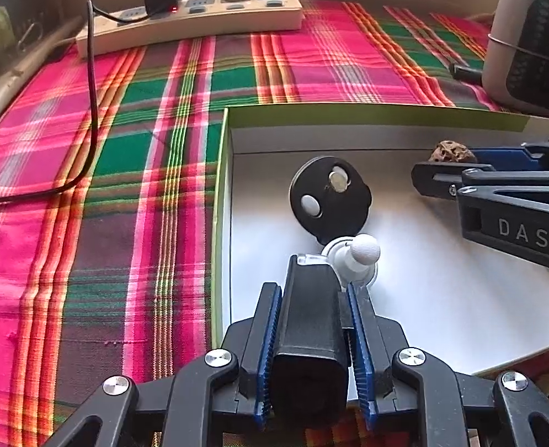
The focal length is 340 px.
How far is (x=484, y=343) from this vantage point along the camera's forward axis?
128mm

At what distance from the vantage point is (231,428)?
68 mm

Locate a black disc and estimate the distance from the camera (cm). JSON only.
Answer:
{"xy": [329, 200], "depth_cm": 15.1}

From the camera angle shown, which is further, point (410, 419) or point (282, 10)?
point (282, 10)

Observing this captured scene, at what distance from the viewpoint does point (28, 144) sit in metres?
0.215

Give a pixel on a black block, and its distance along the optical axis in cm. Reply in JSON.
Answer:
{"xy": [310, 327], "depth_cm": 8.3}

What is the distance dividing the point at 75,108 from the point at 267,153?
18.2 centimetres

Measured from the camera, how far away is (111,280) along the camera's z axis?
15.3 cm

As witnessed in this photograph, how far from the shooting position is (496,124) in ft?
0.597

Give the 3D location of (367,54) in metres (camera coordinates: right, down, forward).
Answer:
(0.086, -0.161, 0.288)

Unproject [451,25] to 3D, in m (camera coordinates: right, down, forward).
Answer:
(0.245, -0.281, 0.375)

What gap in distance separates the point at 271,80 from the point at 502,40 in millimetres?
197

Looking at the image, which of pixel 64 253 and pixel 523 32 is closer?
pixel 64 253

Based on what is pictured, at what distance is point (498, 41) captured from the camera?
0.205m

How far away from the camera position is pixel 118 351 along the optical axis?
0.436 feet

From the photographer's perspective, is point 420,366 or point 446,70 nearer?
point 420,366

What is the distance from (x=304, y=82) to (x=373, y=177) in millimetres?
110

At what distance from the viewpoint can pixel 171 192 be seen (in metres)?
0.185

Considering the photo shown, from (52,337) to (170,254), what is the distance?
7.6cm
